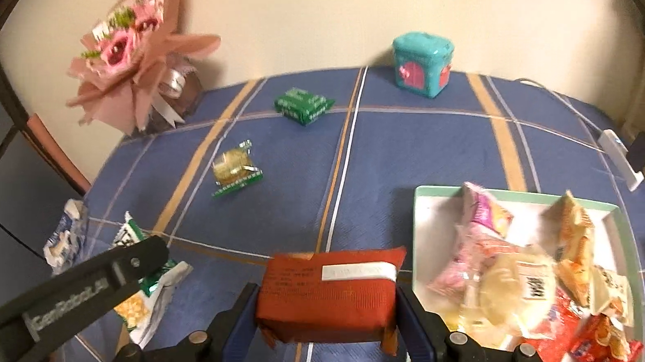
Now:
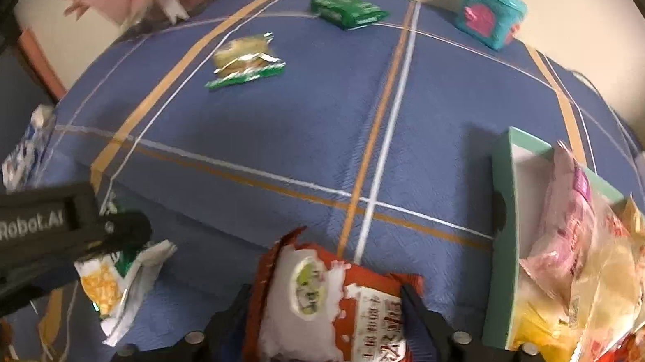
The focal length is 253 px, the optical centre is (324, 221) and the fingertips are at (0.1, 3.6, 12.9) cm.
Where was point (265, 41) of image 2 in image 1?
[246, 153]
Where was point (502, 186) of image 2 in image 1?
[411, 235]
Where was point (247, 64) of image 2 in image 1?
[237, 175]
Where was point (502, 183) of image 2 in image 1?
[411, 233]
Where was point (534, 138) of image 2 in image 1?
[442, 187]
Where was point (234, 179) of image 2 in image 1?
[242, 261]
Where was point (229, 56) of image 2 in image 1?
[223, 170]
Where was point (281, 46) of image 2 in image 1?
[258, 150]
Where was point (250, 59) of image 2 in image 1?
[238, 171]
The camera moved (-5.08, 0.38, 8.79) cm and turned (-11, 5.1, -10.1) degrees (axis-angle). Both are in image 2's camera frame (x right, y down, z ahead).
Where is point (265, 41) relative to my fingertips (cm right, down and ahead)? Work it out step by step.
Same point in image 1: (246, 153)
Lens distortion: too large to triangulate
Depth by eye ≈ 18.2 cm
Right of the camera ≈ -5.4 cm
Down from the camera ≈ -16.3 cm
Offset = (right, down, depth) - fingertips = (-5.4, -16.3, 18.2) - (0.1, 3.6, 12.9) = (-5.5, -19.9, 5.3) cm
Is that point where the fingertips would close? no
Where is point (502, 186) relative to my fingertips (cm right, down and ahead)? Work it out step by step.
Same point in image 1: (411, 235)
Lens distortion: too large to triangulate
Depth by eye ≈ 12.8 cm
Right of the camera ≈ 11.1 cm
Down from the camera ≈ -2.2 cm
Offset = (right, down, depth) - fingertips = (11.1, -2.2, 12.8) - (0.1, 3.6, 12.9) = (11.0, -5.8, -0.1) cm
Is that point where the fingertips would close? no
